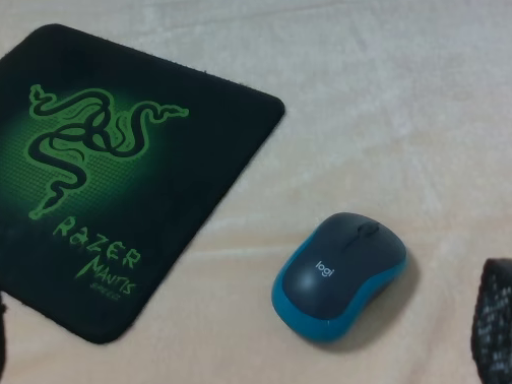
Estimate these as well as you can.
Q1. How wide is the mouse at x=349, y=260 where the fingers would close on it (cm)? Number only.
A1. 5.2

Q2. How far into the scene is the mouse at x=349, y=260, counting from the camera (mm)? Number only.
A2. 373

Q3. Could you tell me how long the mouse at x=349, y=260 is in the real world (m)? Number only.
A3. 0.091

